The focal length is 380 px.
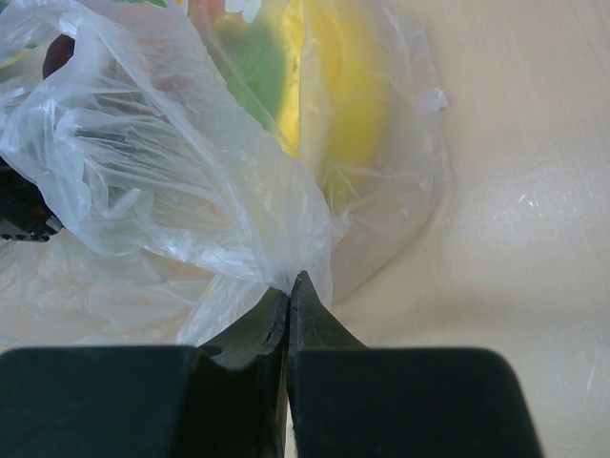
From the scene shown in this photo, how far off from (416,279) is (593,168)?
0.11 metres

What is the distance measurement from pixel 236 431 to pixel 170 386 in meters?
0.03

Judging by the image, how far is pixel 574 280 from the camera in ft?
0.63

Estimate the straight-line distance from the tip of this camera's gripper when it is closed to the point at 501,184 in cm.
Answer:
13.7

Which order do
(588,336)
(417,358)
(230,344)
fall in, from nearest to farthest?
(417,358), (230,344), (588,336)

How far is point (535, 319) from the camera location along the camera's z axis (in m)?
0.20

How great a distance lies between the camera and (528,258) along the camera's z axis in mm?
201

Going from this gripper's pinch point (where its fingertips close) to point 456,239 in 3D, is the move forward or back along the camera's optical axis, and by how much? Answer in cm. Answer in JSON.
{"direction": "forward", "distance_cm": 6.8}

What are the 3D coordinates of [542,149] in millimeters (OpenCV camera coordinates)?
(128, -45, 202)

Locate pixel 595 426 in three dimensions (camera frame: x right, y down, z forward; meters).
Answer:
(0.141, 0.096, 0.183)

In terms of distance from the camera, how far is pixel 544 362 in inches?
7.60

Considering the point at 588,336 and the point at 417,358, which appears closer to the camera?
the point at 417,358

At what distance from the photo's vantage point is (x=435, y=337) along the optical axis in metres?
0.22

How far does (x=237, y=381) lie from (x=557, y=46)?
0.809 ft

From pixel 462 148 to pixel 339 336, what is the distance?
175 mm

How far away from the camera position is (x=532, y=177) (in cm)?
20.3

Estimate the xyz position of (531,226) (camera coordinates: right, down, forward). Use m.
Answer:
(0.121, -0.003, 0.201)

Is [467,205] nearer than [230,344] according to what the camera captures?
No

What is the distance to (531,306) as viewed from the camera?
7.79 inches

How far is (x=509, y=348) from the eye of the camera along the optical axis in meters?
0.20

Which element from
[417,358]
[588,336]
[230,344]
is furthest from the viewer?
[588,336]

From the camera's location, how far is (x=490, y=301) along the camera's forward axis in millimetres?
206

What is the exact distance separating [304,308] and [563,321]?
16.1cm

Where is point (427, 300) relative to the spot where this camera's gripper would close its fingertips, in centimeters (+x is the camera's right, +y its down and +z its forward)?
(7.6, 2.1, 7.1)

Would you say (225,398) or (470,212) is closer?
(225,398)

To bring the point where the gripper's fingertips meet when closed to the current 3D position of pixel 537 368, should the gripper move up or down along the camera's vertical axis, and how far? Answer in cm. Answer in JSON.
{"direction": "down", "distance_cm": 5.2}
